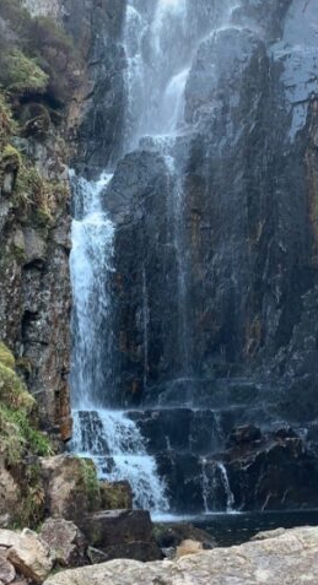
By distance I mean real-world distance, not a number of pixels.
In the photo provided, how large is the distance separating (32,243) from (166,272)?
9.63m

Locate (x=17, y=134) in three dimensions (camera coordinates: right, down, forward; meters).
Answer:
(-3.56, -4.01, 19.55)

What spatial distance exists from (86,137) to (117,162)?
1498 millimetres

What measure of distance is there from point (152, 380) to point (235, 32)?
49.2 ft

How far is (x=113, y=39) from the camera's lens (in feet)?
104

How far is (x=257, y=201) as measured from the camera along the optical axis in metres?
28.6

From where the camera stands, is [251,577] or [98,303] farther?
[98,303]

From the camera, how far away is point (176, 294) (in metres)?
27.2

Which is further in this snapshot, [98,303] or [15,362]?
[98,303]

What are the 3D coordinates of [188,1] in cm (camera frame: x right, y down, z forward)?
(131, -1282, 3358)

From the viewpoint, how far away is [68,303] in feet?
61.5

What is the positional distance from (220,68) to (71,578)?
27.7 metres

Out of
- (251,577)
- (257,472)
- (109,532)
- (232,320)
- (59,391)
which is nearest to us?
(251,577)

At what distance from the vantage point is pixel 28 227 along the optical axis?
1825 centimetres

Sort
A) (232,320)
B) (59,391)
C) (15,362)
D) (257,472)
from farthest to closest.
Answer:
(232,320), (257,472), (59,391), (15,362)

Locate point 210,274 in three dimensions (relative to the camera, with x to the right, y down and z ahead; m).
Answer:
(1.89, -0.67, 27.72)

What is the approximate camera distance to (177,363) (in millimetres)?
26735

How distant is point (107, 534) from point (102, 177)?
1981 cm

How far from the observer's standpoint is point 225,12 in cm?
3350

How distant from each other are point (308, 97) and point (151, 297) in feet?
33.0

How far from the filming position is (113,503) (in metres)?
13.1

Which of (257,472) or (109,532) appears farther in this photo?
(257,472)

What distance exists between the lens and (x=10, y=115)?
1907 centimetres
